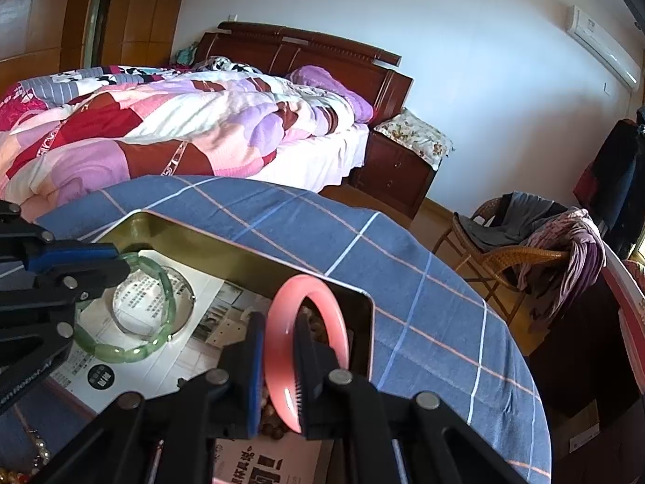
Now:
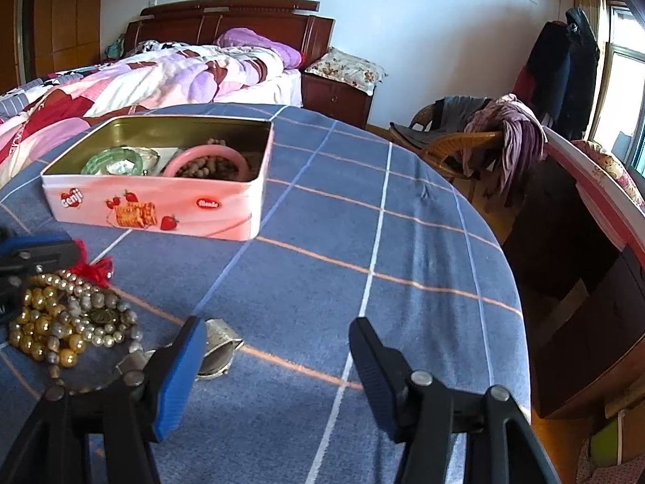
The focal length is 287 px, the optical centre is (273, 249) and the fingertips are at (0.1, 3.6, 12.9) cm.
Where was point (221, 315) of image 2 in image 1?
out of view
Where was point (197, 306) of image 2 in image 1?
out of view
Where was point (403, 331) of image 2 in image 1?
out of view
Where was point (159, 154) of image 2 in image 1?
[193, 290]
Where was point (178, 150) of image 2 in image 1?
[225, 288]
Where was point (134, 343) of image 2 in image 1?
out of view
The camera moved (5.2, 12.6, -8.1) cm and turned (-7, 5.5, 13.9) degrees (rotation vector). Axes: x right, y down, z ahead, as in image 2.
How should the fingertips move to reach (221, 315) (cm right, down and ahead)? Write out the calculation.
Same point in image 1: out of view, so can't triangulate
Estimated depth ~ 15.9 cm
Right of the camera ~ -3.0 cm
Down from the camera ~ 3.8 cm
From the fingertips = (right, down, depth) - fingertips = (-3.0, 3.8, 15.9) - (0.1, 3.6, 12.9) = (-3.1, 0.2, 3.0) cm
Between the fingers? no
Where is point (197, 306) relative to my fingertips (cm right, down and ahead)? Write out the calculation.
Same point in image 1: out of view, so can't triangulate
Estimated depth ~ 16.2 cm
Right of the camera ~ -4.5 cm
Down from the camera ~ 3.3 cm
From the fingertips = (right, down, depth) - fingertips = (-4.5, 3.3, 16.2) - (0.1, 3.6, 12.9) = (-4.6, -0.3, 3.3) cm
Between the fingers? no
